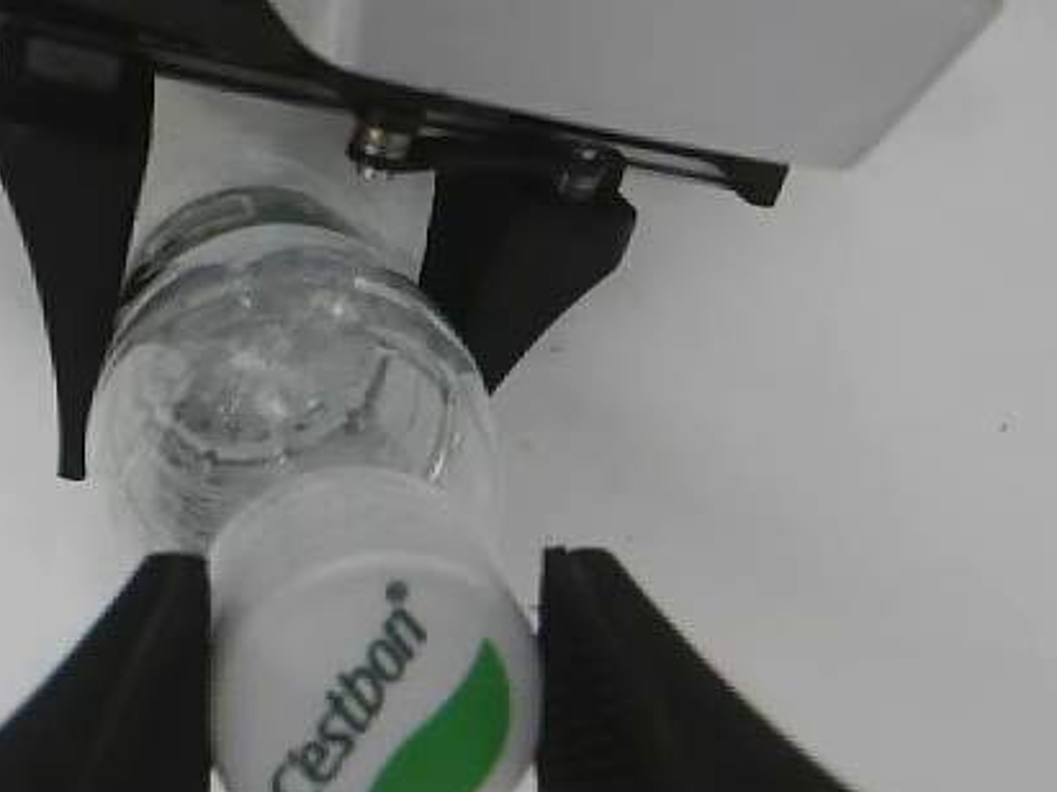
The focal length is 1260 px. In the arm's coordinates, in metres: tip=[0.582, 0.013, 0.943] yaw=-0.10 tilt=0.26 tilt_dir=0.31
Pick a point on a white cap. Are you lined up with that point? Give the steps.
White cap: at (374, 690)
Going straight down, the gripper lands at: (379, 650)
Offset right in the picture ≈ -0.003 m
Offset up in the picture ≈ 0.002 m
Picture right, in the arm's axes = (cos(yaw), sin(yaw)) = (cos(-0.10), sin(-0.10)) = (0.995, -0.100)
Picture up, in the arm's axes = (-sin(yaw), cos(yaw)) = (0.100, 0.995)
Move = offset right × picture right + offset up × picture up = -0.003 × (0.995, -0.100) + 0.002 × (0.100, 0.995) = (-0.003, 0.002) m
Target = tip + move = (0.582, 0.013) + (-0.003, 0.002) = (0.579, 0.015) m
Distance to move = √((-0.003)² + 0.002²) = 0.004 m
Lined up (within 0.02 m)? 0.004 < 0.02, so yes
